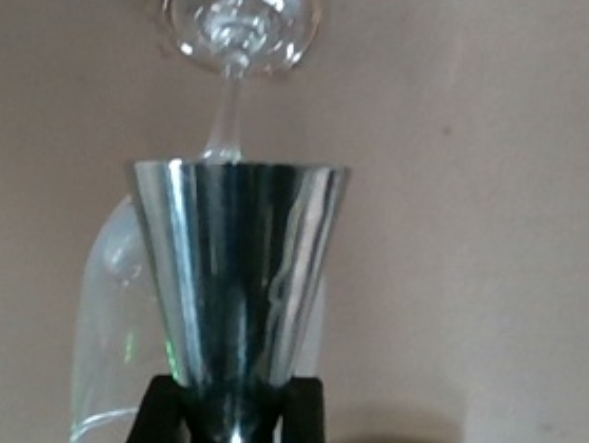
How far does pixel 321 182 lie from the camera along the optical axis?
13.3 centimetres

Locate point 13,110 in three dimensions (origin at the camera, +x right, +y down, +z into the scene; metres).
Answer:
(-0.141, -0.056, 0.407)

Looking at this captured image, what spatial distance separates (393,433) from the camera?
69.2 centimetres

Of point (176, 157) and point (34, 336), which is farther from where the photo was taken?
point (34, 336)

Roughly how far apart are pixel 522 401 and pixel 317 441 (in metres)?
0.530

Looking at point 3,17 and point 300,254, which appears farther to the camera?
point 3,17

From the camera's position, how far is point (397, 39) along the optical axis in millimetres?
357

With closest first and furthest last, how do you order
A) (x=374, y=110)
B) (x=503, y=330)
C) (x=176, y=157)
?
(x=374, y=110), (x=176, y=157), (x=503, y=330)

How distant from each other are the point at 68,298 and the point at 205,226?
1.454 feet

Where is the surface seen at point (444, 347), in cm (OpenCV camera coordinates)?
(10.3, 8.5, 57.5)

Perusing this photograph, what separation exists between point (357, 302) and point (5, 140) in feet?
0.786

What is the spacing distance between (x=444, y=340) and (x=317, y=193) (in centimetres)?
45.2

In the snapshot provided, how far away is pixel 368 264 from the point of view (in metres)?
0.499

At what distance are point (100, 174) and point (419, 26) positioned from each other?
19.4cm

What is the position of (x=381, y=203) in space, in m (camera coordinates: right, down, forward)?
(0.047, -0.011, 0.451)

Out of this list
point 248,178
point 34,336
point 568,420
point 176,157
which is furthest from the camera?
point 568,420

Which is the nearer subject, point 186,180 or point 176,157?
point 186,180

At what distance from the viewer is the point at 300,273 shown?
13.7cm

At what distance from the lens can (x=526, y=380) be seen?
0.608 m

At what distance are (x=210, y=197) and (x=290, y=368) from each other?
0.119ft

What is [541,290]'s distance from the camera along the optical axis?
0.510m

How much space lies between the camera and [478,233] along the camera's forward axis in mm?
467

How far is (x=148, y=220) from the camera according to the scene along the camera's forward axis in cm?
13.9
